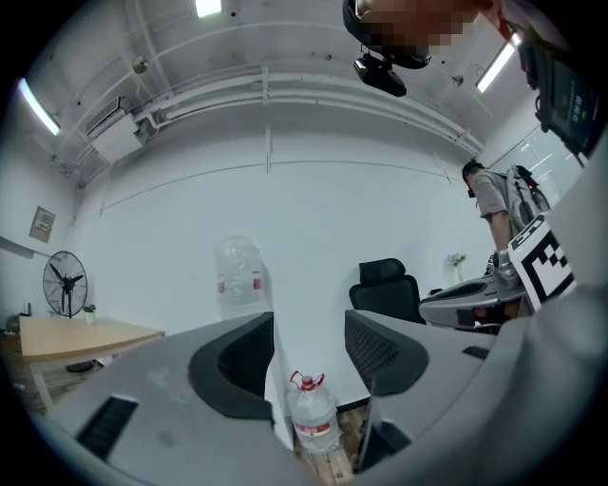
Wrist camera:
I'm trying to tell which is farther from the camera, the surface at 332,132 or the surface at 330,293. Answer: the surface at 332,132
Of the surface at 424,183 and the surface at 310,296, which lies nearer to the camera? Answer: the surface at 310,296
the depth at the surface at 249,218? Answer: 40.3 inches
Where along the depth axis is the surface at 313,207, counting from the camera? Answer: 43.6 inches
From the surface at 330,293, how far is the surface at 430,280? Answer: 38.1 inches
